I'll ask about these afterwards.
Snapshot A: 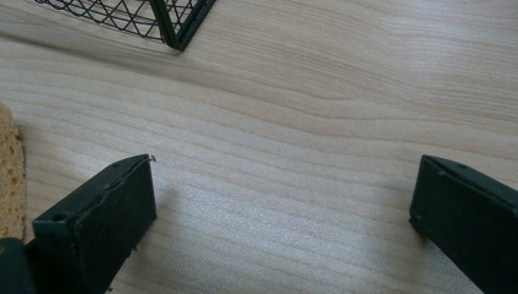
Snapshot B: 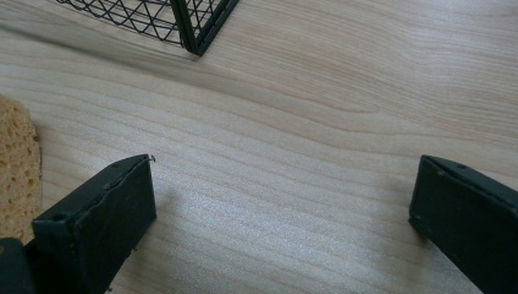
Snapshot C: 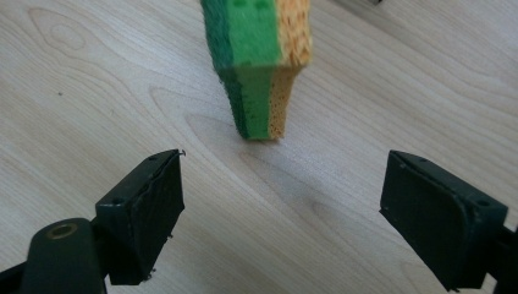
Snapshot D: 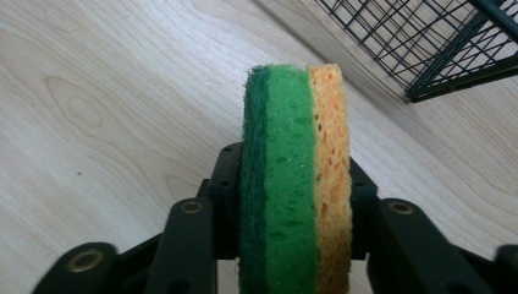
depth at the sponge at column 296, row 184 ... 6.3 centimetres.
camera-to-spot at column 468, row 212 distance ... 16.3 centimetres.
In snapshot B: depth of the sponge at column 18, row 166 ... 9.5 centimetres.
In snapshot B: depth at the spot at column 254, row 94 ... 11.9 centimetres.
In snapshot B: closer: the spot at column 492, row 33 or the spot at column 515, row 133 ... The spot at column 515, row 133.
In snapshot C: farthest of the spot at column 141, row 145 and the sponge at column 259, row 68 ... The spot at column 141, row 145.
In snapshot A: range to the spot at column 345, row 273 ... 8.7 centimetres.
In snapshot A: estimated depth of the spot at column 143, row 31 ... 13.8 centimetres.
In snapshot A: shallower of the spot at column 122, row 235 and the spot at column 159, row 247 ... The spot at column 122, row 235.
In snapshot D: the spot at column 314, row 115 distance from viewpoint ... 6.7 centimetres.
